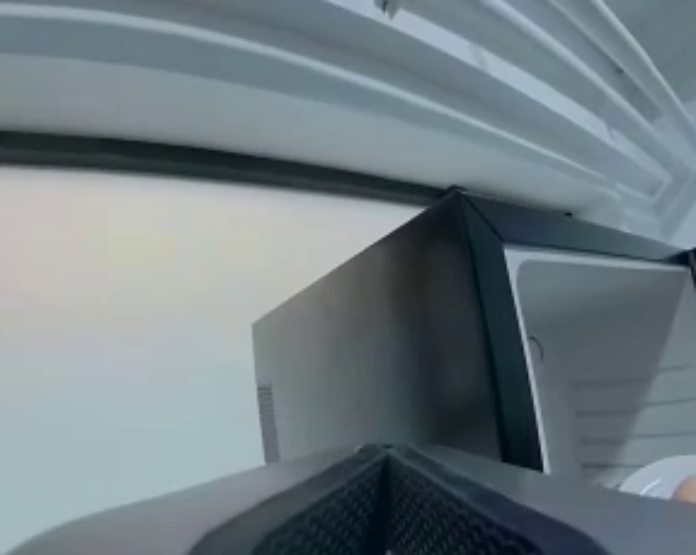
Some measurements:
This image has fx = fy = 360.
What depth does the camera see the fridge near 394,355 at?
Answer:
I'd say 6.8 inches.
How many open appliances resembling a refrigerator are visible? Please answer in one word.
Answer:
One
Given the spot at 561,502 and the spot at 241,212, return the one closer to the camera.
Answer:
It looks like the spot at 561,502 is nearer.
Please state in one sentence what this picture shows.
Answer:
The picture shows a wrist or gripper camera's view of an open, dark-sided appliance resembling a small refrigerator, with a pale surface beside it and white ridged structures above.
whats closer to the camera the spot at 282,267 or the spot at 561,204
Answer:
The spot at 282,267, it seems.
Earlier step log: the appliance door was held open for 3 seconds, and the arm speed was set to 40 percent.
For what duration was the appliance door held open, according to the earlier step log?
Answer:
3 seconds
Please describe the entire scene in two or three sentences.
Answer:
A dark grey, box-shaped appliance with a pale, ridged interior stands open on the right, and part of a white rounded item is visible near its lower edge. A plain, pale surface with a dark band along its top fills the left side, while white ridged structures curve across the upper part of the view. The dark, textured parts of the gripper appear at the bottom.
